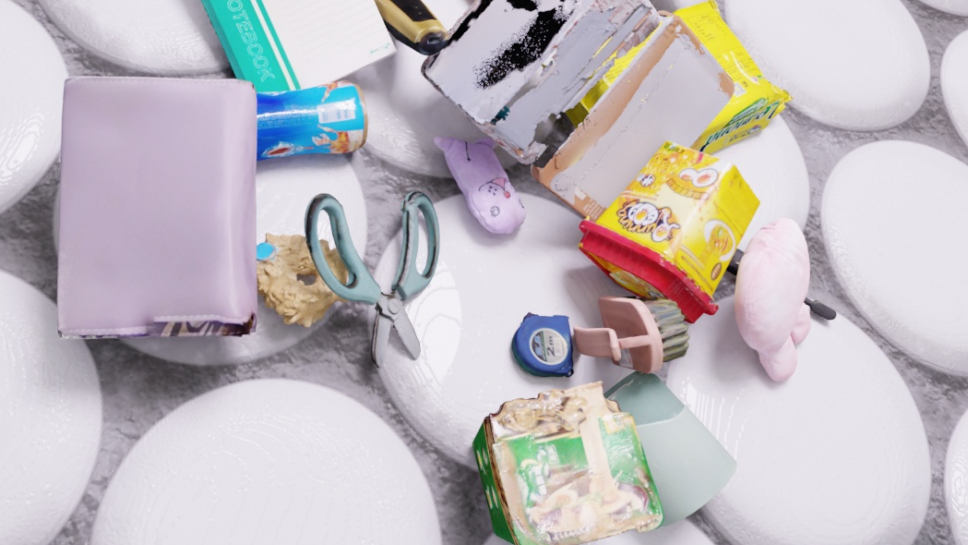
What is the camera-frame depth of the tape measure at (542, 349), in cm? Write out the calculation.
Opposite edges: (542, 315), (542, 377)
Physical size across the line of sight: about 5.5 cm
Size in pixels = 377 - 315 = 62 px
Focal length: about 850 px
Depth = focal length * physical size / size in pixels = 850 * 5.5 / 62 = 75.4 cm
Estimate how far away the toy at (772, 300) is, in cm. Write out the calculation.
Opposite edges: (776, 219), (776, 382)
Physical size across the line of sight: about 14.7 cm
Size in pixels = 382 - 219 = 163 px
Depth = focal length * physical size / size in pixels = 850 * 14.7 / 163 = 76.7 cm
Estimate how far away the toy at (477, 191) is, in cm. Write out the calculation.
Opposite edges: (460, 140), (509, 234)
Physical size across the line of sight: about 10.0 cm
Size in pixels = sqrt((509 - 460)^2 + (234 - 140)^2) = 106 px
Depth = focal length * physical size / size in pixels = 850 * 10.0 / 106 = 80.2 cm
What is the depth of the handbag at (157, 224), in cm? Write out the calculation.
Opposite edges: (150, 77), (150, 337)
Physical size across the line of sight: about 20.2 cm
Size in pixels = 337 - 77 = 260 px
Depth = focal length * physical size / size in pixels = 850 * 20.2 / 260 = 66.0 cm
